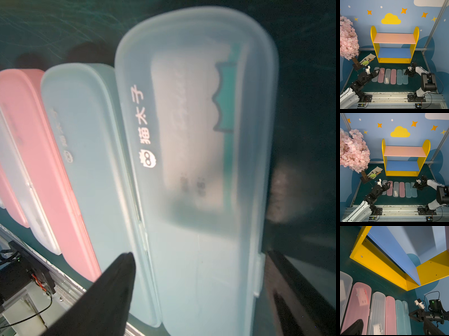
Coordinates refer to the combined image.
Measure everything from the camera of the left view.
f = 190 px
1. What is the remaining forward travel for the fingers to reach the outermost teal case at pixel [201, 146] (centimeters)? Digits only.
1.2
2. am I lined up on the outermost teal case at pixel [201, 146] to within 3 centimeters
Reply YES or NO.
NO
